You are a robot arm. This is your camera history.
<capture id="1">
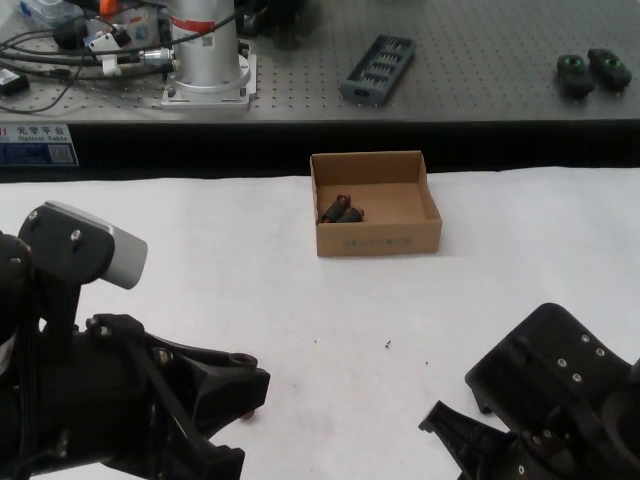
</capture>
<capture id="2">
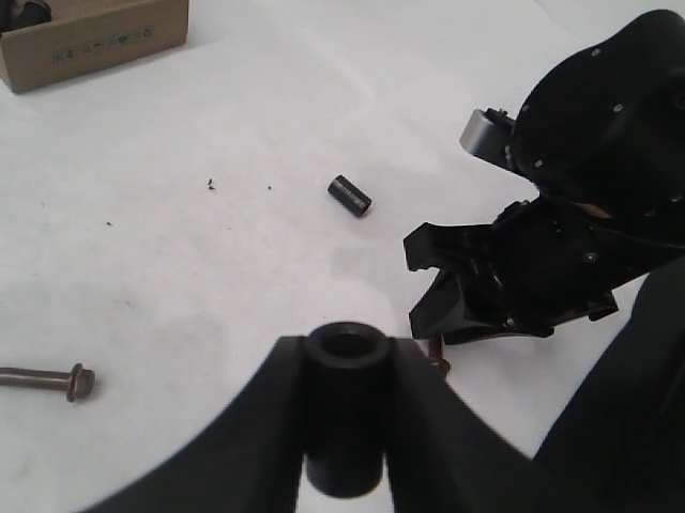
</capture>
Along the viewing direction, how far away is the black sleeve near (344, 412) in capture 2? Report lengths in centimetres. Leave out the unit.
10.3
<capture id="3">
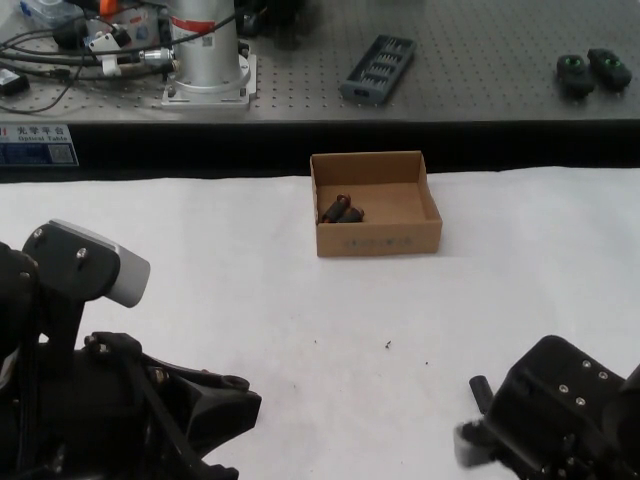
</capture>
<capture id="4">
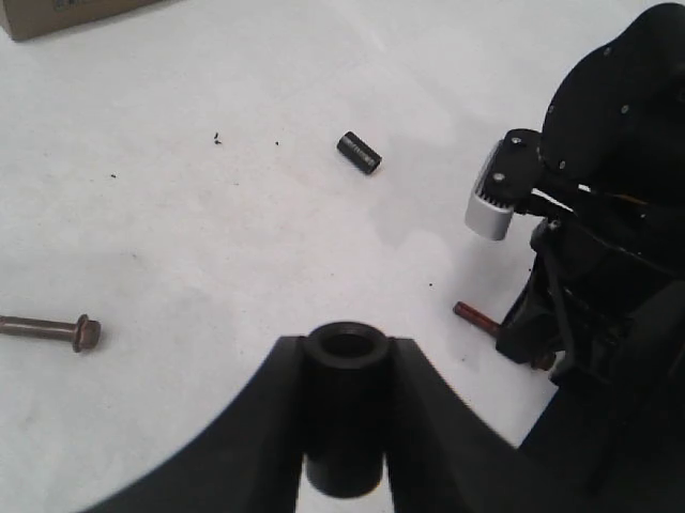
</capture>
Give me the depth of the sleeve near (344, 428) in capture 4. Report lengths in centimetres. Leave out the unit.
10.4
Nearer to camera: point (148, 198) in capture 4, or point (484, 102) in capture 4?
point (148, 198) in capture 4
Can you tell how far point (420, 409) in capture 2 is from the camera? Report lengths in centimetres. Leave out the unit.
8.5
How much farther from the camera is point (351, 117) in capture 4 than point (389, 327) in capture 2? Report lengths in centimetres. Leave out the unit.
6.4
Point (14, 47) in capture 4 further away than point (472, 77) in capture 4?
No
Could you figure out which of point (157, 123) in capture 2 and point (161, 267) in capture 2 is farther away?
point (157, 123) in capture 2
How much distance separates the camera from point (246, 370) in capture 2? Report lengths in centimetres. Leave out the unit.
31.8
